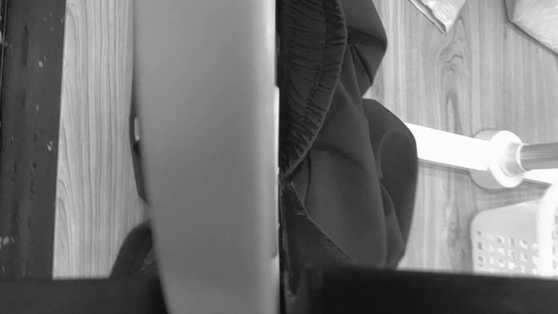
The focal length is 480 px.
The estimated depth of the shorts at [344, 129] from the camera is 342 millimetres.
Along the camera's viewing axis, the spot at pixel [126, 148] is 330 millimetres out.
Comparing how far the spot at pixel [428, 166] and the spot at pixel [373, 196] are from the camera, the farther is the spot at pixel [428, 166].
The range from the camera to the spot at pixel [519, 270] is 410 millimetres.
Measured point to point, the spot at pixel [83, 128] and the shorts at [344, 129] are 181 millimetres apart.
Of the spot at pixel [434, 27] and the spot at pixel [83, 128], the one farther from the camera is the spot at pixel [434, 27].
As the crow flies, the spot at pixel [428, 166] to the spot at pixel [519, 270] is 117 millimetres.
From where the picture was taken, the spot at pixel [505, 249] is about 428 millimetres away.
